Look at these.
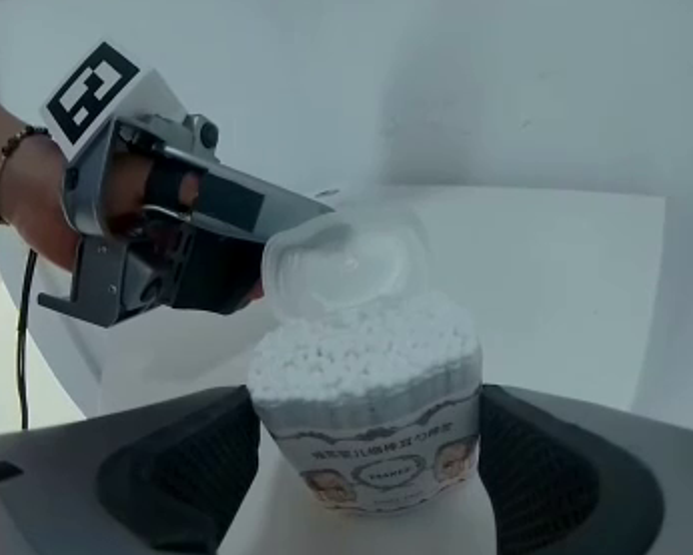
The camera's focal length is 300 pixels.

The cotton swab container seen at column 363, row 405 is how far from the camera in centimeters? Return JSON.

{"answer_cm": 7.4}

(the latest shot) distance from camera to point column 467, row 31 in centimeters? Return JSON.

{"answer_cm": 43.3}

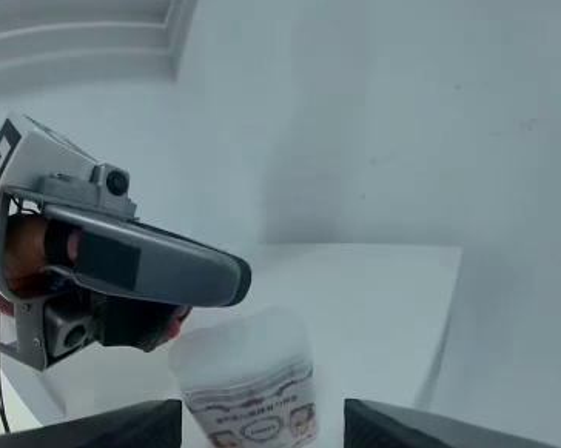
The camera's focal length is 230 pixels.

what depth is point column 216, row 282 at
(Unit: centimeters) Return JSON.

{"answer_cm": 9.8}

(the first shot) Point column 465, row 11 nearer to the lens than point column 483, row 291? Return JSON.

{"answer": false}

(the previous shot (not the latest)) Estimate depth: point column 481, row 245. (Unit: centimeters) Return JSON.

{"answer_cm": 31.0}

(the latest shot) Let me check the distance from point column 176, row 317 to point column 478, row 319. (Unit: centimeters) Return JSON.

{"answer_cm": 62.5}

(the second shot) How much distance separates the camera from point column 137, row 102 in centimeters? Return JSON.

{"answer_cm": 92.4}

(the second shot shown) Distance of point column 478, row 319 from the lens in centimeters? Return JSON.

{"answer_cm": 42.3}

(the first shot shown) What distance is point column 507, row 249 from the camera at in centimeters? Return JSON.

{"answer_cm": 28.7}

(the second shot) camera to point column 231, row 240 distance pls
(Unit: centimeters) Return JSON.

{"answer_cm": 100.0}

